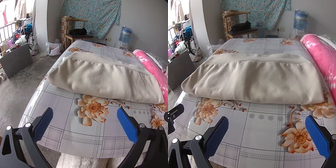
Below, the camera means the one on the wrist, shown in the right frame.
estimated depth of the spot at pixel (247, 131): 0.213 metres
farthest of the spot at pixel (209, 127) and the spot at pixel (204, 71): the spot at pixel (204, 71)
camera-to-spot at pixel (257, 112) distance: 0.249 metres
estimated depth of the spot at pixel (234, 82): 0.287 metres
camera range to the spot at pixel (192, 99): 0.318 metres
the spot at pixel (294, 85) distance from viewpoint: 0.266 metres
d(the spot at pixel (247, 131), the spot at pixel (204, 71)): 0.312 metres
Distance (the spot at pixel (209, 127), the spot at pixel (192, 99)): 0.155 metres
